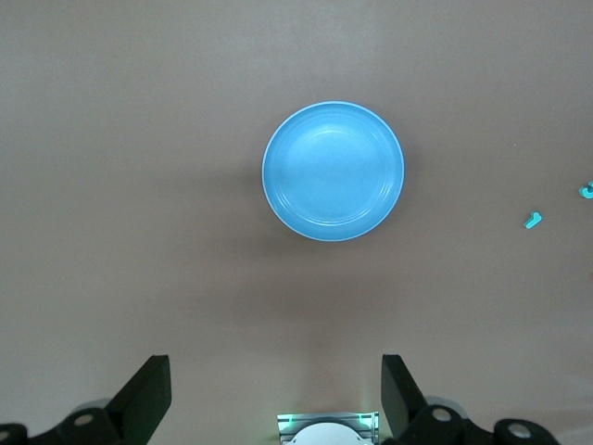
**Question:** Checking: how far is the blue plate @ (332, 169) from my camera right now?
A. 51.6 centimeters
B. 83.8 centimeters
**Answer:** A. 51.6 centimeters

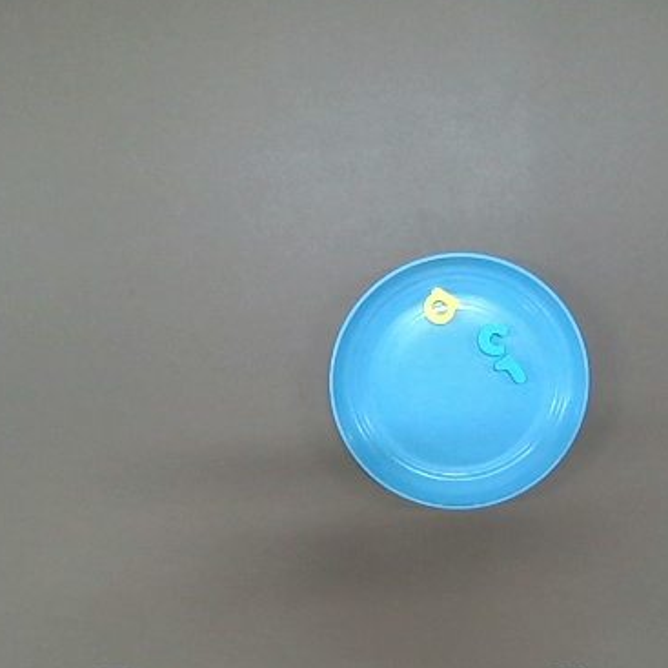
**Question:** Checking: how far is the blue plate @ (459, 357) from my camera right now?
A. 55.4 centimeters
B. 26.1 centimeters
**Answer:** A. 55.4 centimeters

